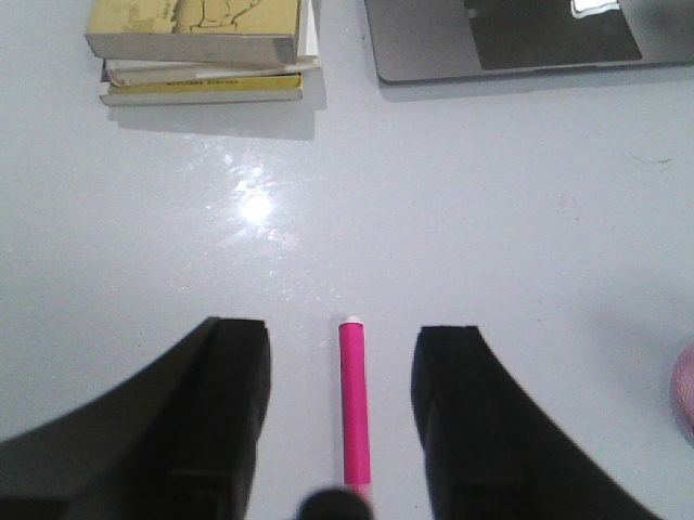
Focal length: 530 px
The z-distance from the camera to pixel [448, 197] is 39.2 cm.
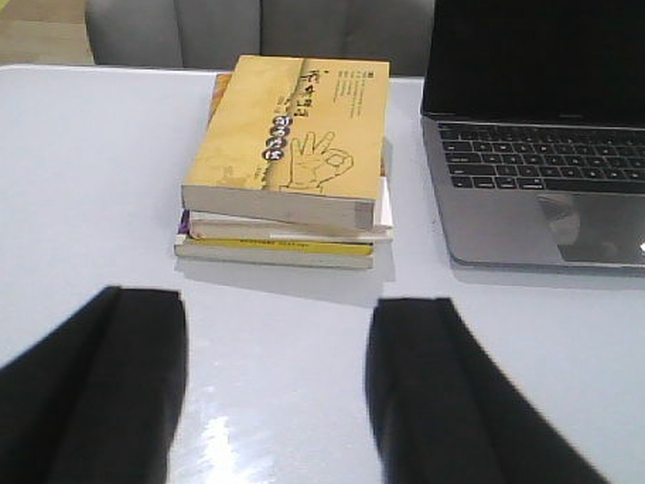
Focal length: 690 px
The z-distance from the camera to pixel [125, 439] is 8.2 cm.
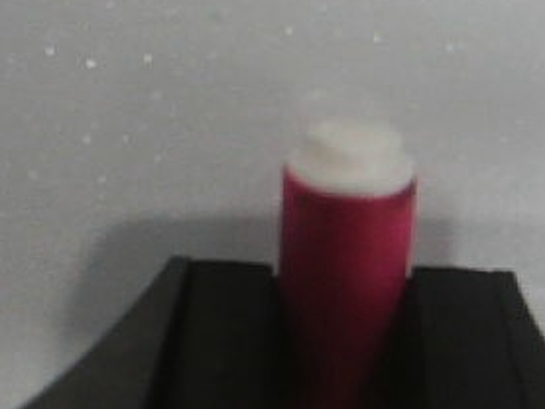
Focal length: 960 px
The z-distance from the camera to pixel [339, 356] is 10.6 cm.
